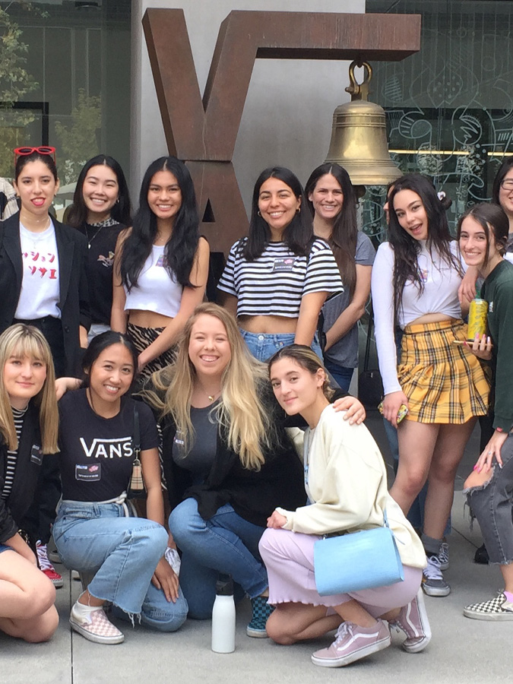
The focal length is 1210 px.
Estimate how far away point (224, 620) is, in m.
4.125
